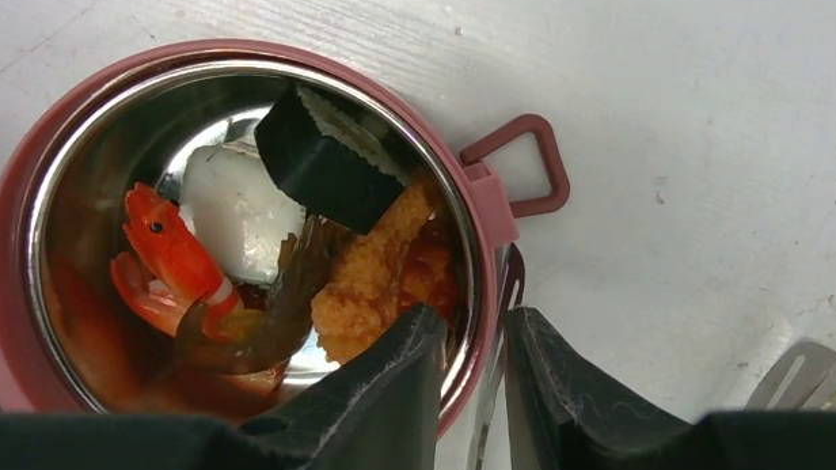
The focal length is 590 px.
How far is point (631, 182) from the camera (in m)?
0.24
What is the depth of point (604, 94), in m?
0.23
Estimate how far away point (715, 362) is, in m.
0.26
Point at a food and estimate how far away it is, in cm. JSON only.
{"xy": [240, 216], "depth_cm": 19.5}
